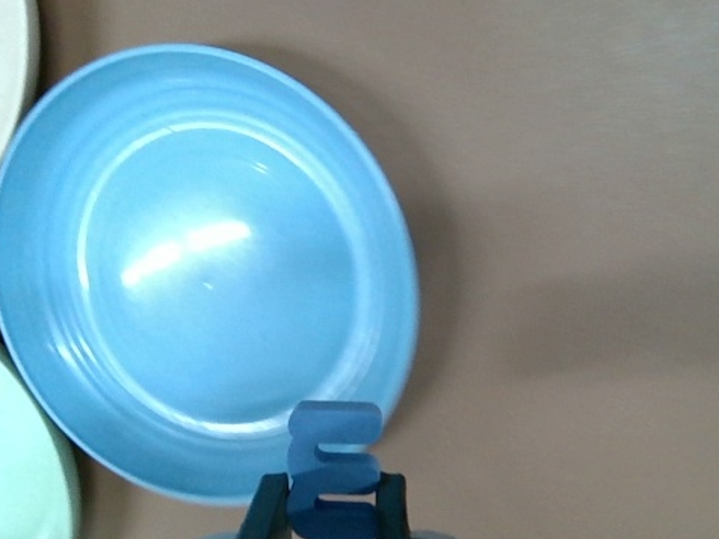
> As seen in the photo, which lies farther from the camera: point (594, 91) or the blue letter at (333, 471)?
point (594, 91)
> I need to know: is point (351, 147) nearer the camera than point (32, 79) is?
yes
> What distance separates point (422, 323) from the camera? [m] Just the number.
0.254
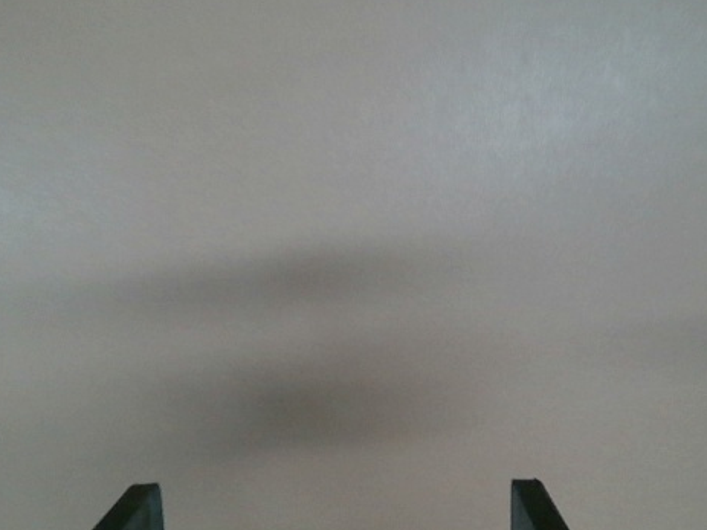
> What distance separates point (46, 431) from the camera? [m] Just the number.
0.366
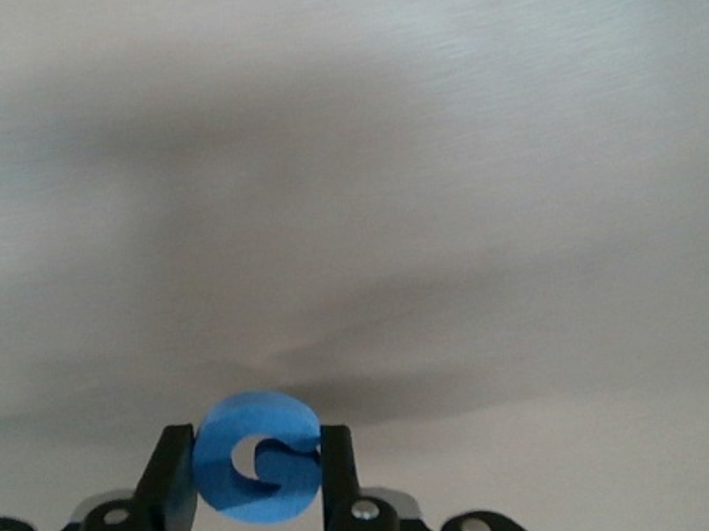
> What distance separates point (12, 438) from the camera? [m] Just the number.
0.183
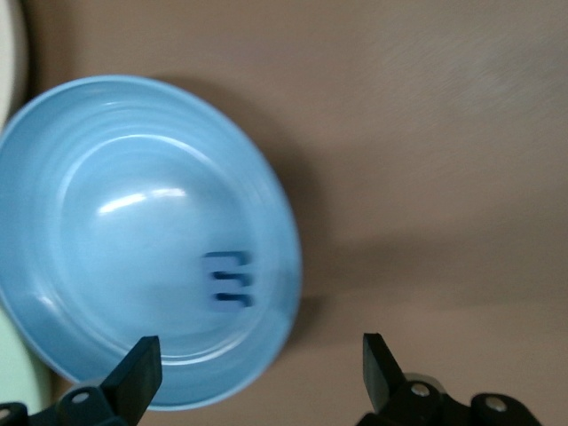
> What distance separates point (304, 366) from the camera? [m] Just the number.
0.214
